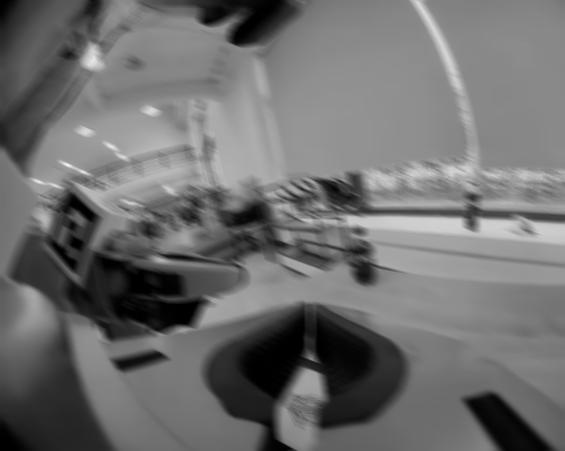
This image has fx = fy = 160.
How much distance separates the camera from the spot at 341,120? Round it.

4 feet

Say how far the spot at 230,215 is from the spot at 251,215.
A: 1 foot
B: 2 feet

A

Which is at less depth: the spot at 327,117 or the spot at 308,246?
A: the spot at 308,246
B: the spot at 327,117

B

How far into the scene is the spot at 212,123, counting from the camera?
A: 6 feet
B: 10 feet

B

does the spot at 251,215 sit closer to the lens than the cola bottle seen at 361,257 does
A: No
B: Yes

A

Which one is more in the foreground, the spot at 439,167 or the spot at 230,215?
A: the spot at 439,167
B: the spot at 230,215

A

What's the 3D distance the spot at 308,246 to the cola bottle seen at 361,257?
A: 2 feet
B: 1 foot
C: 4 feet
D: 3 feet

C

